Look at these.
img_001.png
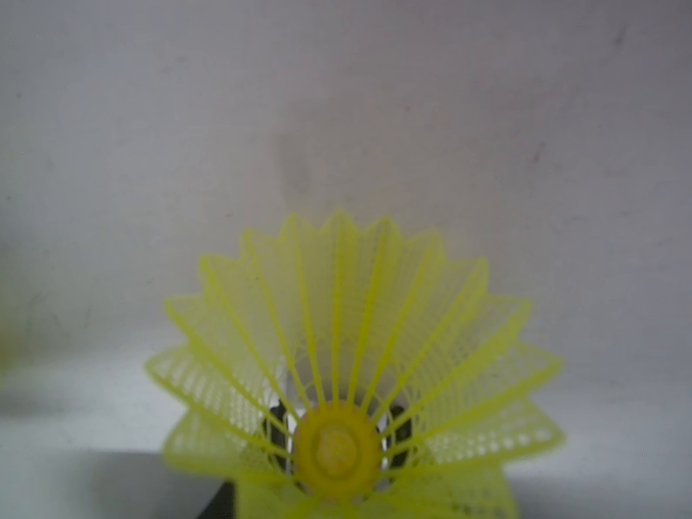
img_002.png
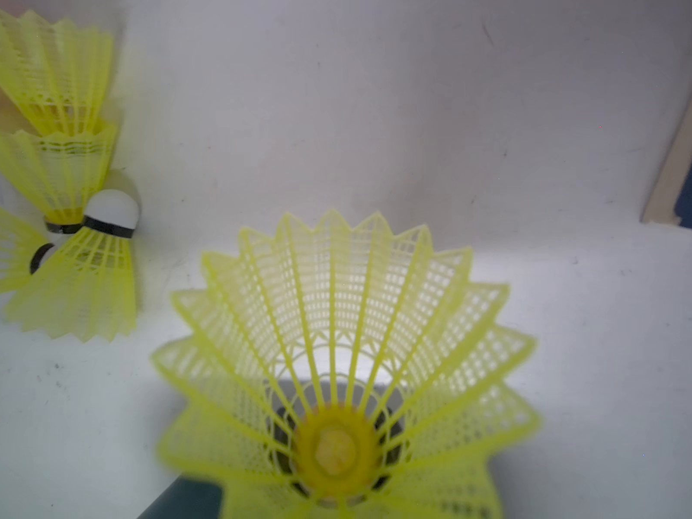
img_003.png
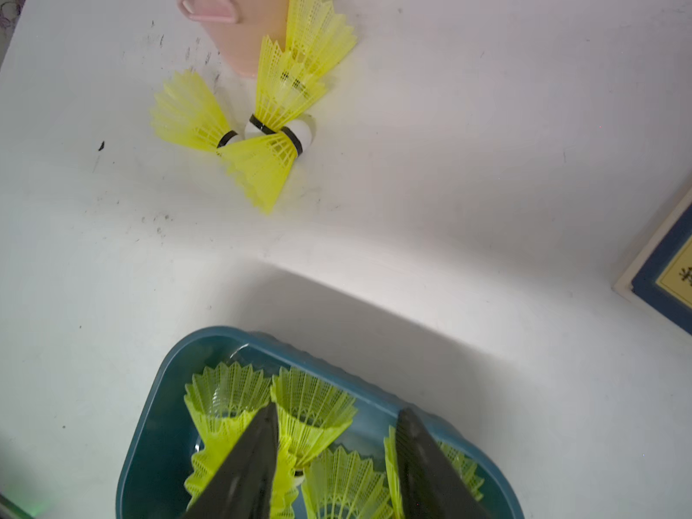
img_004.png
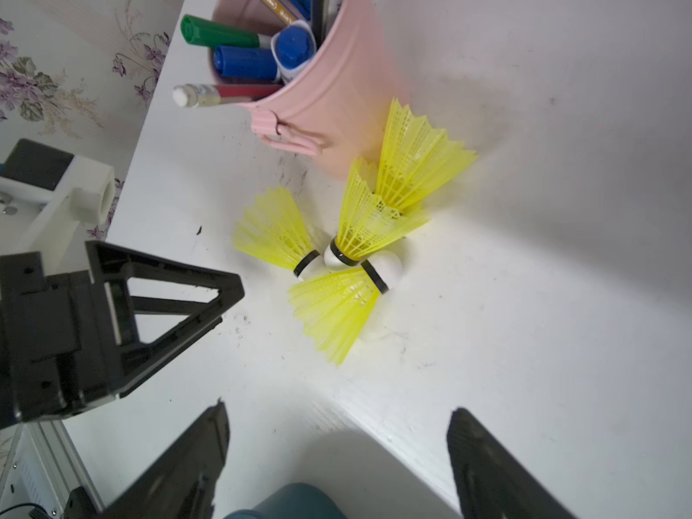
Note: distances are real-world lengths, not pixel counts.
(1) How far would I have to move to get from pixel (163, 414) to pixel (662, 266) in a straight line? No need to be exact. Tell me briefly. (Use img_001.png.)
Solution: Roughly 0.16m.
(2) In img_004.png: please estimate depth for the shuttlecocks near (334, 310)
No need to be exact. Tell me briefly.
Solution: I'd estimate 0.20m.
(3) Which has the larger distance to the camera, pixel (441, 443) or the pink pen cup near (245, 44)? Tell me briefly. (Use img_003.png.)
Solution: the pink pen cup near (245, 44)
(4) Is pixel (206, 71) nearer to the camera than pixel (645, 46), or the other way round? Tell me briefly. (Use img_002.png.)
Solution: Pixel (645, 46).
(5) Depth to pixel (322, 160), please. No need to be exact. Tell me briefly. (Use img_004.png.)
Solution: About 0.20m.
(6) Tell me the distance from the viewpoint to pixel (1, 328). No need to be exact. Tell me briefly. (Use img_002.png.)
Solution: Close to 0.22m.
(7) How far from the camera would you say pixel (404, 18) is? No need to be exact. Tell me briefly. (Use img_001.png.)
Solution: Estimated at 0.06m.
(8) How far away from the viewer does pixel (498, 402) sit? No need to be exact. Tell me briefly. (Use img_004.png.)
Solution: Around 0.19m.
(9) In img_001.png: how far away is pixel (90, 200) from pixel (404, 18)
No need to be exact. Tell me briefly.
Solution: About 0.10m.
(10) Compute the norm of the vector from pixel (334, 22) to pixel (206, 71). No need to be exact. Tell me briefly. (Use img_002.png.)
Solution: The distance is about 0.07m.
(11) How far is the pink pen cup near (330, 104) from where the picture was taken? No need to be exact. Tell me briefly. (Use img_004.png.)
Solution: Roughly 0.15m.
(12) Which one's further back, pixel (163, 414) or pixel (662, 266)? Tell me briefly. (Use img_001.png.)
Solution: Pixel (163, 414) is the more distant one.
